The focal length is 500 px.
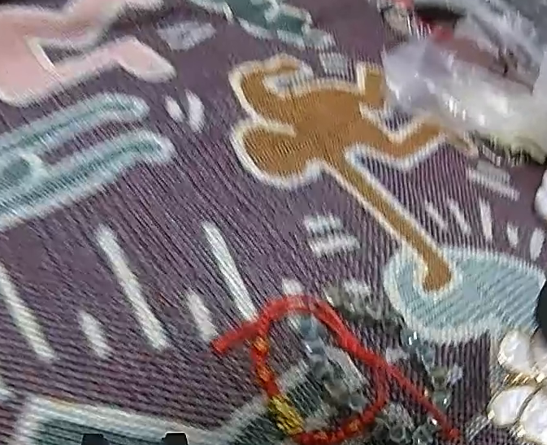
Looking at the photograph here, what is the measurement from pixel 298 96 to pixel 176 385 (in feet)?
0.688

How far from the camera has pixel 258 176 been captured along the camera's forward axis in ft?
0.836

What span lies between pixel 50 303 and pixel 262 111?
17.3 centimetres

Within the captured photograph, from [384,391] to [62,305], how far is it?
131mm

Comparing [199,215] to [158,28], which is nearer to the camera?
[199,215]

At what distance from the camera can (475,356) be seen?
21.1cm

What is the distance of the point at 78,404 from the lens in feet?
0.504

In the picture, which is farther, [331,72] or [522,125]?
[331,72]

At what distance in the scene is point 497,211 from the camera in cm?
28.9

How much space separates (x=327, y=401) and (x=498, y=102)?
226 mm

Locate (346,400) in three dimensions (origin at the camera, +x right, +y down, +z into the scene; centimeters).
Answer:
(3.0, 6.5, 18.1)

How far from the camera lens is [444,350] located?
0.209m

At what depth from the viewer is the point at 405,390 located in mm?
190

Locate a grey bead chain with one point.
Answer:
(371, 340)

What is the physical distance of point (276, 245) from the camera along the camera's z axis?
0.225 meters

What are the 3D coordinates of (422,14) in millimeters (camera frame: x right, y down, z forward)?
(167, -220, 483)

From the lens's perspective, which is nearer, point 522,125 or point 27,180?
point 27,180

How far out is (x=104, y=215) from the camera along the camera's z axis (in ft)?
0.706
